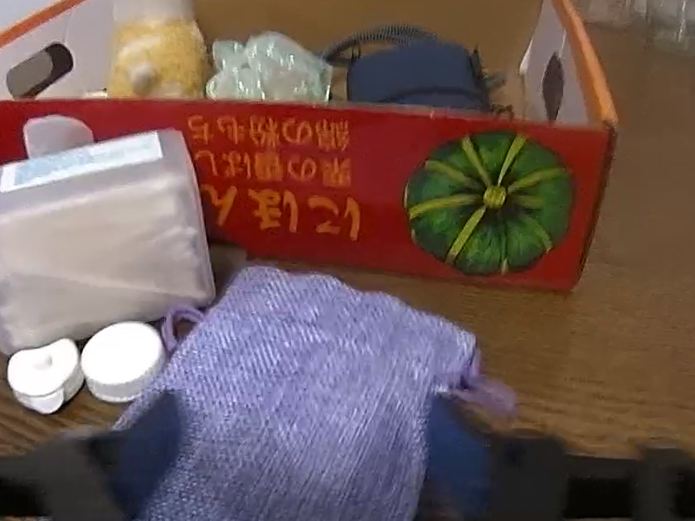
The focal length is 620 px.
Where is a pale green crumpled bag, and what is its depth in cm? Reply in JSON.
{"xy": [268, 66], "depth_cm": 29.3}
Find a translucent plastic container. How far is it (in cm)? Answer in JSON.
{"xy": [81, 240], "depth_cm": 19.1}
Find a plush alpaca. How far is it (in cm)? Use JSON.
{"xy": [152, 25], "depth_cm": 33.7}
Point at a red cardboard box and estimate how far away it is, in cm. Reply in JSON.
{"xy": [347, 190], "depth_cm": 21.8}
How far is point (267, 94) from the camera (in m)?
0.30
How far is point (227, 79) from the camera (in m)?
0.30
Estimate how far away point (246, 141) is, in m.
0.22
